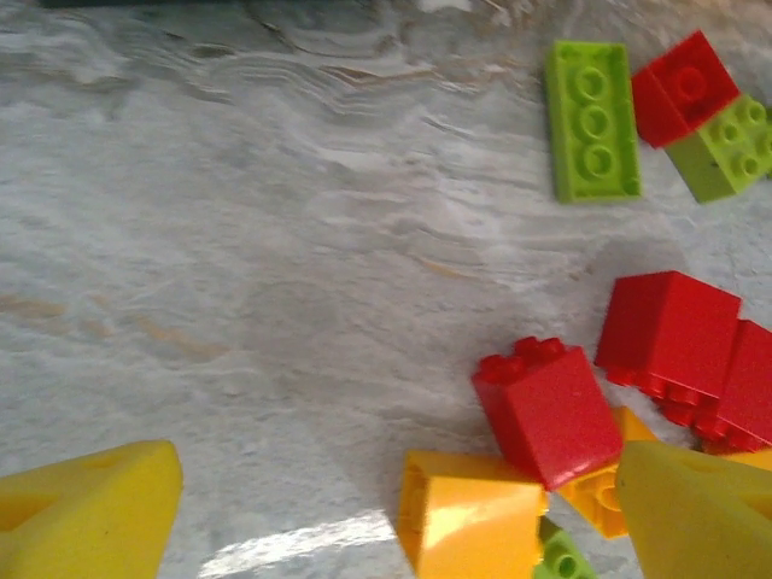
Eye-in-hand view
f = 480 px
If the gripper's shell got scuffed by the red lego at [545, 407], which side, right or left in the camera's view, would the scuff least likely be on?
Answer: left
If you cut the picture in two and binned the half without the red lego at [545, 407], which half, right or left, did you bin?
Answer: left
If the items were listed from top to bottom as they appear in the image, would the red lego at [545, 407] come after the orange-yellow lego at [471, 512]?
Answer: no
